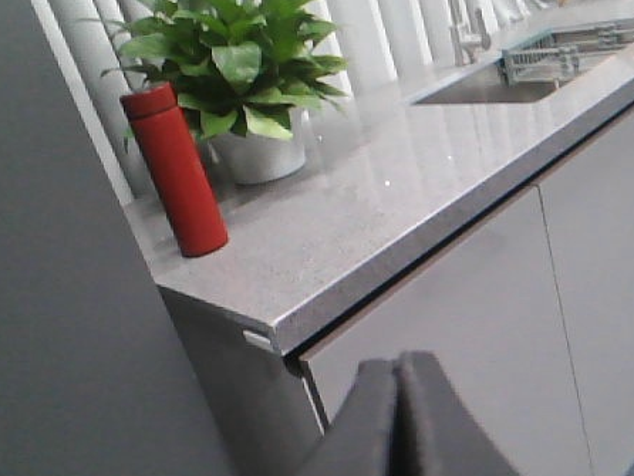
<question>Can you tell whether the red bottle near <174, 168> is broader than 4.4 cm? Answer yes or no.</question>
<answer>Yes.</answer>
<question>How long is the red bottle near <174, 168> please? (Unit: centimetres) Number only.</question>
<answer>23.0</answer>
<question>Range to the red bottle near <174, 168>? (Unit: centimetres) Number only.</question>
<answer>89.6</answer>
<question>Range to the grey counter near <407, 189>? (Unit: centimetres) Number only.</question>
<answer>99.4</answer>
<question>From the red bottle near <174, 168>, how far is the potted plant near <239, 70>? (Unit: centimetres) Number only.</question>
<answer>19.0</answer>
